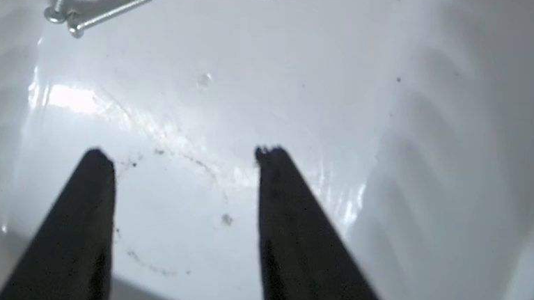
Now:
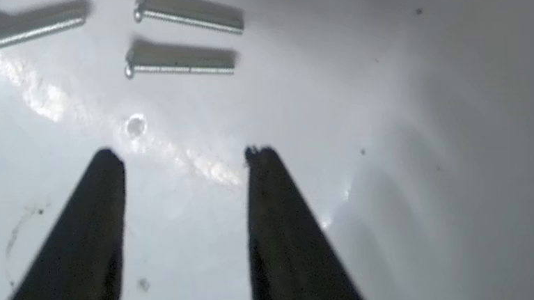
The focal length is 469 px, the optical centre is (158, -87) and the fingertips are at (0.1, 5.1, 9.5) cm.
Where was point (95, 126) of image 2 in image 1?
[170, 83]
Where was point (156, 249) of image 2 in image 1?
[233, 185]
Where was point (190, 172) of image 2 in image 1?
[255, 112]
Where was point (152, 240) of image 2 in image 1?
[230, 178]
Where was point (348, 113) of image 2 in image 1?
[381, 44]
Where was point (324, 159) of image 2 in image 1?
[365, 89]
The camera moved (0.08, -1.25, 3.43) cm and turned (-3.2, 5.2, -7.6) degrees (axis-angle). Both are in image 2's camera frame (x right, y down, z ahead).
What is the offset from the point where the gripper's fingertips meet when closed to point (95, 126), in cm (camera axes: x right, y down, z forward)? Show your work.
In image 1: (170, 83)
Lens distortion: small
With the camera's turn undone = (170, 83) rotated by (3.2, -5.2, 7.6) degrees = (107, 52)
Disparity in y = 52 - 126 = -74 px
Pixels from centre = 52 - (-87) = 139 px
Depth = (focal length * move down - pixels from centre * move ahead) / disparity = (469 * (-1.25) - 139 * 3.43) / (-74) = (-586.25 - 476.77) / (-74) = -1063.02 / (-74) = 14.4 cm
Right of the camera: about -1.9 cm
Down from the camera: about 6.1 cm
From the fingertips = (right, down, depth) - fingertips = (-1.9, 6.1, 14.4) - (0.1, 5.1, 9.5) = (-2.0, 1.0, 4.9) cm
Between the fingers? no
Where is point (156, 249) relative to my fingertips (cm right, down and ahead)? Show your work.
In image 1: (233, 185)
Lens distortion: small
With the camera's turn undone = (233, 185) rotated by (3.2, -5.2, 7.6) degrees = (155, 154)
Disparity in y = 154 - 249 = -95 px
Pixels from centre = 154 - (-87) = 241 px
Depth = (focal length * move down - pixels from centre * move ahead) / disparity = (469 * (-1.25) - 241 * 3.43) / (-95) = (-586.25 - 826.63) / (-95) = -1412.88 / (-95) = 14.9 cm
Right of the camera: about -0.1 cm
Down from the camera: about 10.0 cm
From the fingertips = (right, down, depth) - fingertips = (-0.1, 10.0, 14.9) - (0.1, 5.1, 9.5) = (-0.2, 4.9, 5.4) cm
Between the fingers? no
